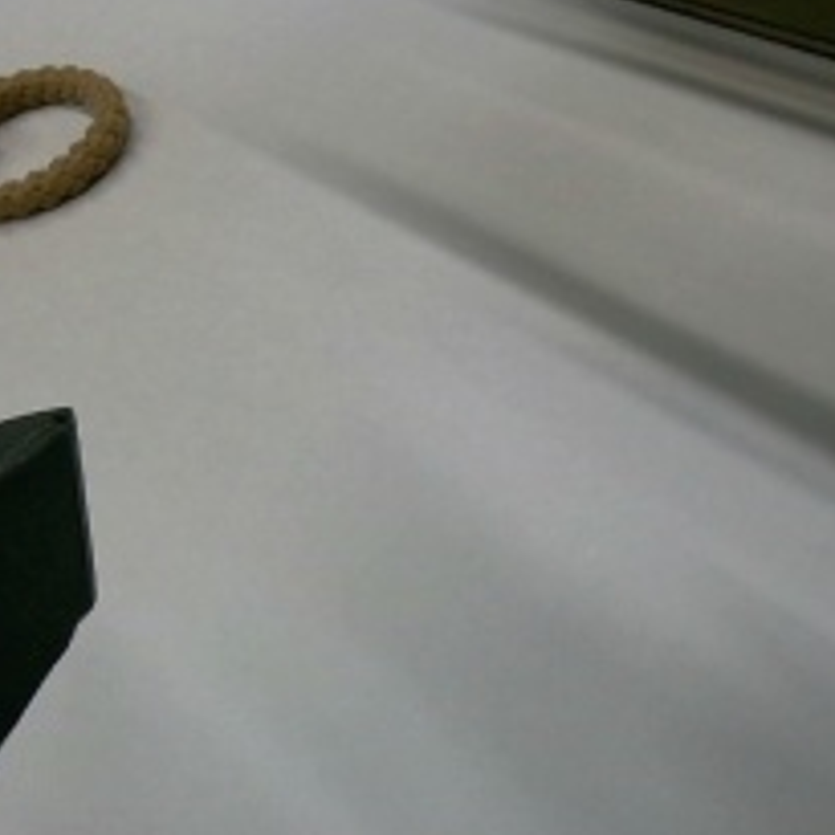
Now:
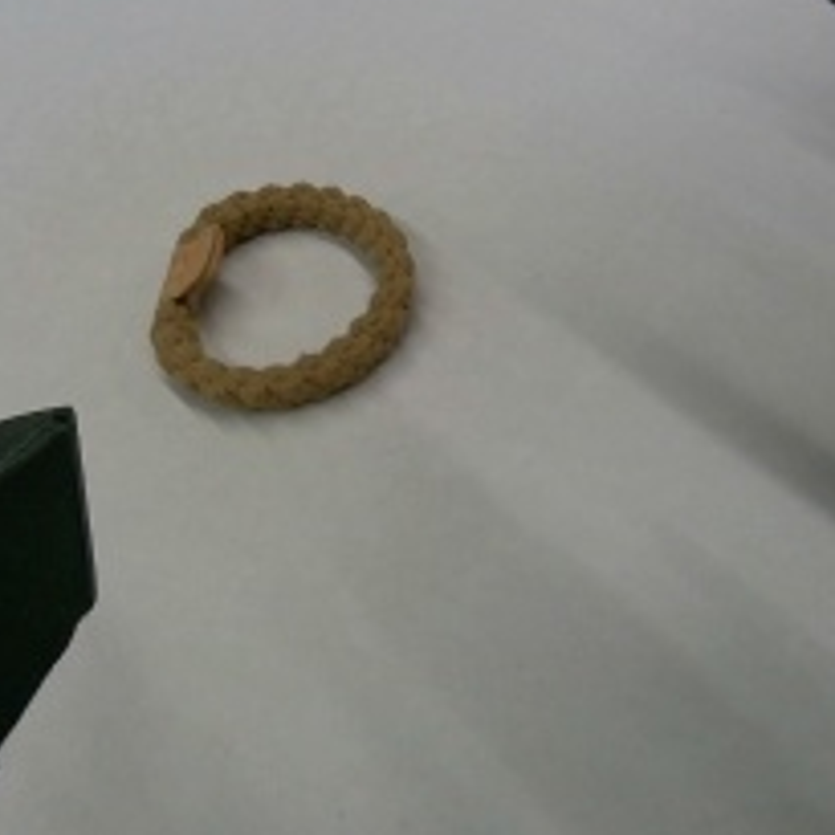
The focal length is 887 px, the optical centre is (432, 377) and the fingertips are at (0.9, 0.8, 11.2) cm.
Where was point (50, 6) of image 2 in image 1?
out of view
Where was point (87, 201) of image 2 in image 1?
out of view
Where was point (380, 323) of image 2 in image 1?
[92, 144]
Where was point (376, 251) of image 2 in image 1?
[99, 104]
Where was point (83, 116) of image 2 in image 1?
out of view
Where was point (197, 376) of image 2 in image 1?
out of view
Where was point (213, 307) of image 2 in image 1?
out of view
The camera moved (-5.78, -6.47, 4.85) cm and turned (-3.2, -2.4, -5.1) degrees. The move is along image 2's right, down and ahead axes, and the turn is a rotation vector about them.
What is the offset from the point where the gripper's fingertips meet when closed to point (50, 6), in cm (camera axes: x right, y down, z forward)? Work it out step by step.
Same point in image 1: out of view, so can't triangulate
Depth by eye ≈ 26.7 cm
Right of the camera ≈ -11.6 cm
Down from the camera ≈ -11.3 cm
From the fingertips = (right, down, depth) - fingertips = (-11.6, -11.3, 26.7) - (0.9, 0.8, 11.2) = (-12.5, -12.1, 15.5) cm
Between the fingers? no
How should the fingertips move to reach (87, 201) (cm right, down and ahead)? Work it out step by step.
Same point in image 1: out of view, so can't triangulate
Depth by eye ≈ 21.0 cm
Right of the camera = (x - centre x) · depth / focal length = (87 - 432) · 21.0 / 887 = -8.2 cm
Down from the camera = (y - centre y) · depth / focal length = (201 - 377) · 21.0 / 887 = -4.2 cm
From the fingertips = (right, down, depth) - fingertips = (-8.2, -4.2, 21.0) - (0.9, 0.8, 11.2) = (-9.1, -5.0, 9.8) cm
Between the fingers? no
